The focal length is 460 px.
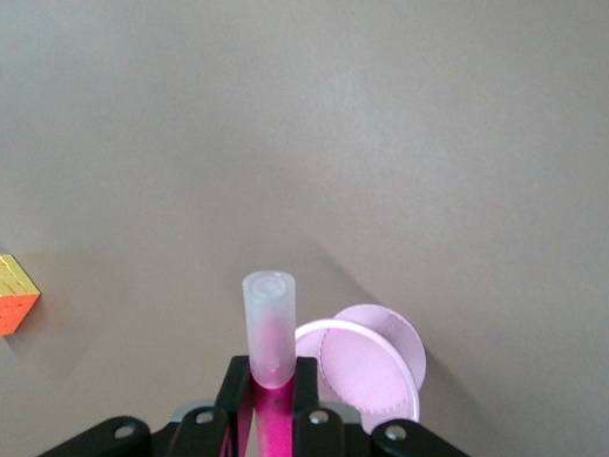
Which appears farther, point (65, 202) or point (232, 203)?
point (65, 202)

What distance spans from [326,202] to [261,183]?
0.06 m

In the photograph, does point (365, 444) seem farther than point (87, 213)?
No

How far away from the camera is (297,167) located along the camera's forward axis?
0.36 m

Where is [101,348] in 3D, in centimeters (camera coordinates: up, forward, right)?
(-11.4, 43.0, -19.4)

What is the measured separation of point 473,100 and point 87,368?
414 millimetres

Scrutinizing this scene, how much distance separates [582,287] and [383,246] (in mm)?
132

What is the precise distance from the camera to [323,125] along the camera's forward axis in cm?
35.8

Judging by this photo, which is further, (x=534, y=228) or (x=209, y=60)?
(x=209, y=60)

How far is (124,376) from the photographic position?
41.9cm

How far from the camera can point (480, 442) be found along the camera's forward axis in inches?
12.25

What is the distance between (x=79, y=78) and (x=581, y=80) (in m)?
0.44

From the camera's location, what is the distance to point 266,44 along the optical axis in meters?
0.38

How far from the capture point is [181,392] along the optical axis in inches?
15.63

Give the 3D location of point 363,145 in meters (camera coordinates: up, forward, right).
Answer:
(0.063, 0.346, 0.044)

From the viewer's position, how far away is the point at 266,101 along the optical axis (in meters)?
0.38

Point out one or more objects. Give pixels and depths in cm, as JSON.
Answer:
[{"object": "pink marker", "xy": [271, 337], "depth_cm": 13.7}]

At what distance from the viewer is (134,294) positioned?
0.42 meters
